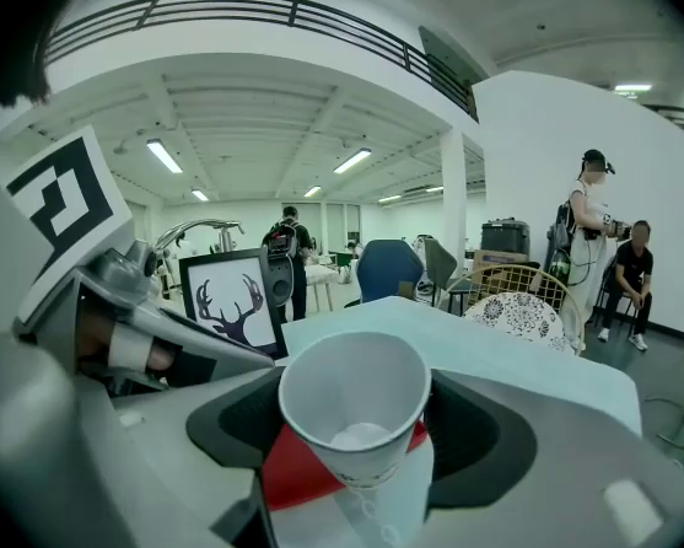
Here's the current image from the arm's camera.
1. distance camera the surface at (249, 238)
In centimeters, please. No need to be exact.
523
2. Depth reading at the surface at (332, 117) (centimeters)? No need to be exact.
193
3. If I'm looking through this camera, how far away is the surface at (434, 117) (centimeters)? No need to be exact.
171
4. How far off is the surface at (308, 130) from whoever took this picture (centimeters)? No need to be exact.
243
